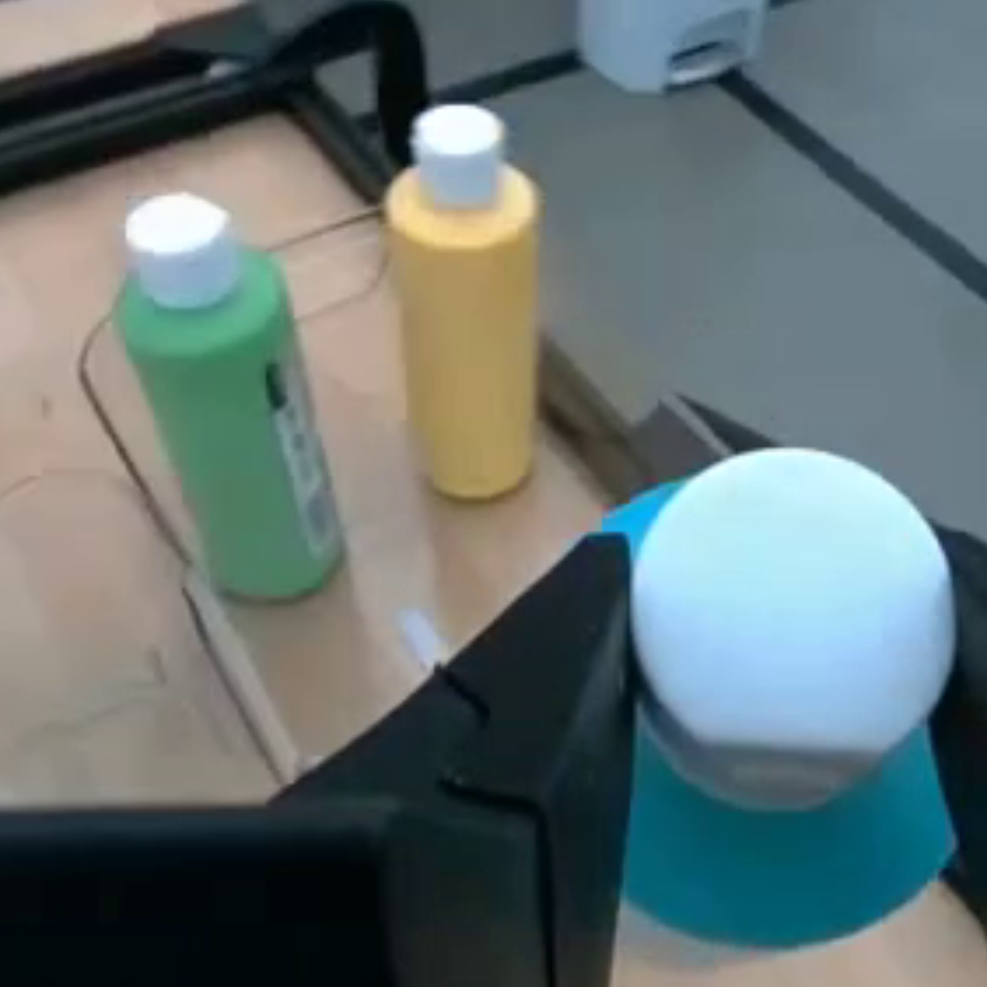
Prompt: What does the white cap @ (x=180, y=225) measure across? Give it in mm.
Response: 27 mm

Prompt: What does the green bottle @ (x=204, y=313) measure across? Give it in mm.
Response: 46 mm

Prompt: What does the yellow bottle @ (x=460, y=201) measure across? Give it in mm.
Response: 46 mm

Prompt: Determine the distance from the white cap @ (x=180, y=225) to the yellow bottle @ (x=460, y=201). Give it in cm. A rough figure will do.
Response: Approximately 9 cm.

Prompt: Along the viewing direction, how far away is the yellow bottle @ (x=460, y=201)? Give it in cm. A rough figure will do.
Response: It's about 36 cm away.

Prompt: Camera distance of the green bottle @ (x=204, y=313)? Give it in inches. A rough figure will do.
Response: Roughly 13 in from the viewpoint.

